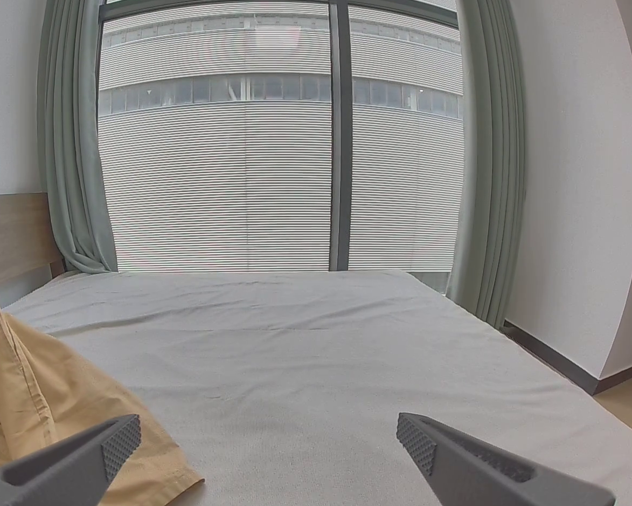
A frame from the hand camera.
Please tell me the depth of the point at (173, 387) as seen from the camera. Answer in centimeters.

49.4

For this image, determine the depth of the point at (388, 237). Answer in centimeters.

158.9

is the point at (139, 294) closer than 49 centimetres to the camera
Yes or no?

No

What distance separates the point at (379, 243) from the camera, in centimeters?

158.6

